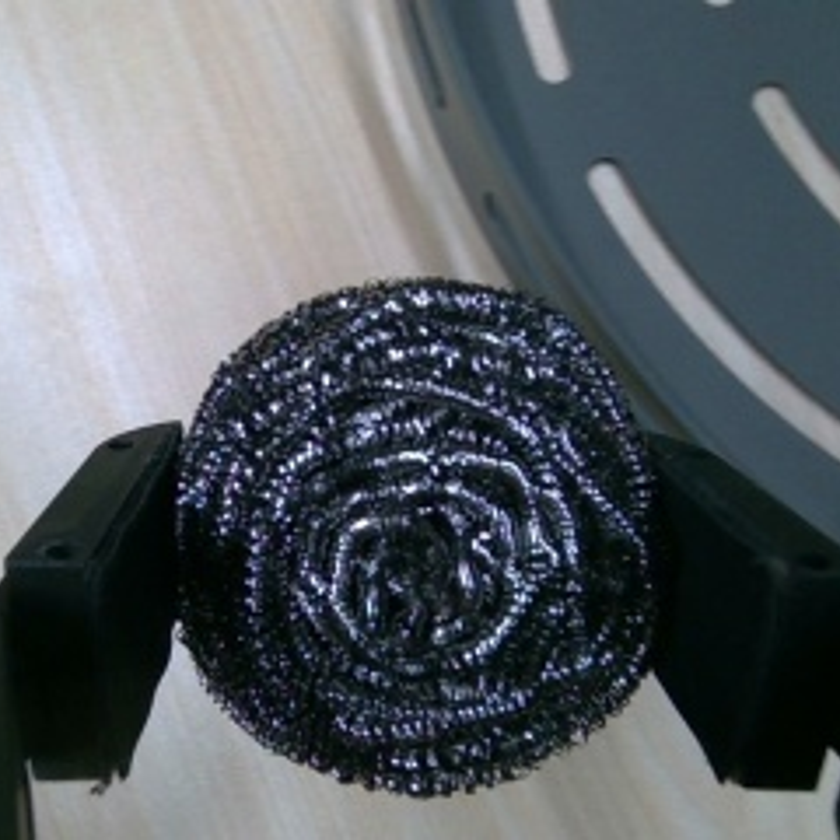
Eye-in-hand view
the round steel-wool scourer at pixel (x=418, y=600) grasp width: 4.5 centimetres
